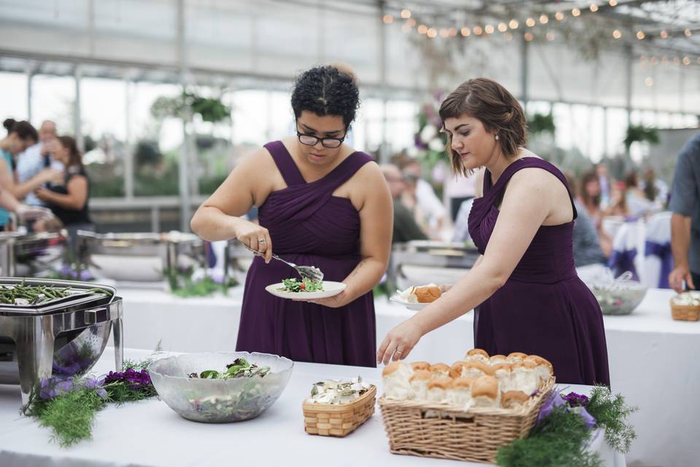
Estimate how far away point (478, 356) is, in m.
1.578
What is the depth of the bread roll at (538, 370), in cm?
148.4
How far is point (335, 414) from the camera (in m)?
1.470
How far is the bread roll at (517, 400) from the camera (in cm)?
134.5
